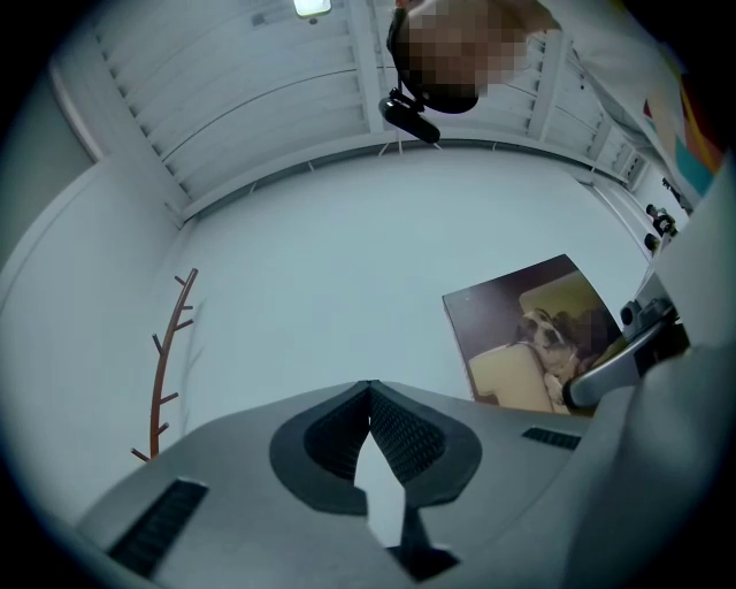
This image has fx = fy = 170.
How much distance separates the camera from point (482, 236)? 68.4cm
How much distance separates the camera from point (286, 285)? 67.7cm
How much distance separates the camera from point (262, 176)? 116.4cm
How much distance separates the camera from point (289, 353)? 53.6cm
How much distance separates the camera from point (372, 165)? 116.9cm
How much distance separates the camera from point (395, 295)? 59.7cm
